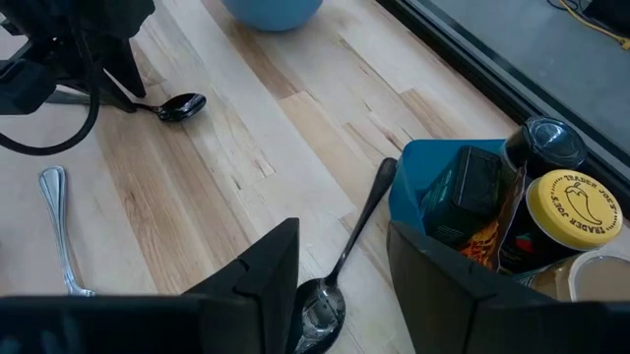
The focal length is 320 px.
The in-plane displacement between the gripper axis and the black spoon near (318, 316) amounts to 0.8 centimeters left and 11.2 centimeters down.
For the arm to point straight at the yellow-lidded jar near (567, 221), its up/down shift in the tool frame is 3.1 centimeters down.
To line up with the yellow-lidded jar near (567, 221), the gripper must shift right.
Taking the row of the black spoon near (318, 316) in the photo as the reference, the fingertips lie above it.
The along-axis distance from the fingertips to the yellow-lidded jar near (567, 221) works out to 6.6 centimeters.
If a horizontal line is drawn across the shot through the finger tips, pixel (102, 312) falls below it.
